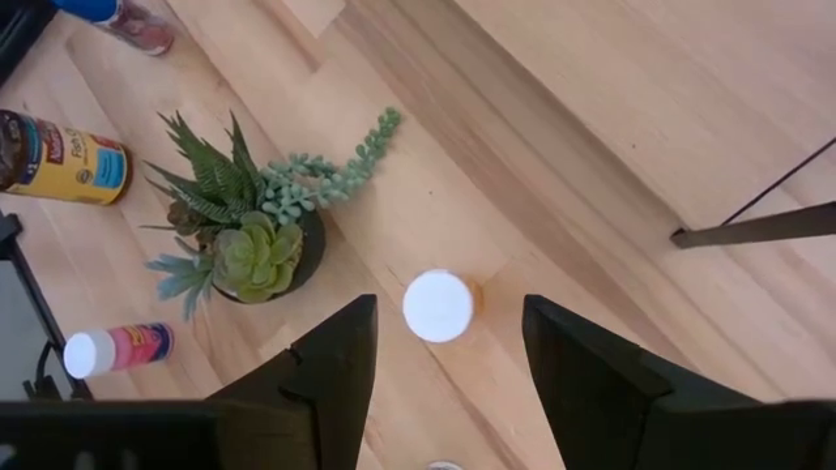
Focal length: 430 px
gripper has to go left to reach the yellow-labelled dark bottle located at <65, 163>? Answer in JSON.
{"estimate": true}
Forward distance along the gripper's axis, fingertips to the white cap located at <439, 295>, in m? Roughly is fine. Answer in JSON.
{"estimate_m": 0.14}
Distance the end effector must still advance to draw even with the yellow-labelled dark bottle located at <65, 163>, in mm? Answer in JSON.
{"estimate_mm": 293}
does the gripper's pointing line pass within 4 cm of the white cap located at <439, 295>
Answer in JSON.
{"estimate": false}
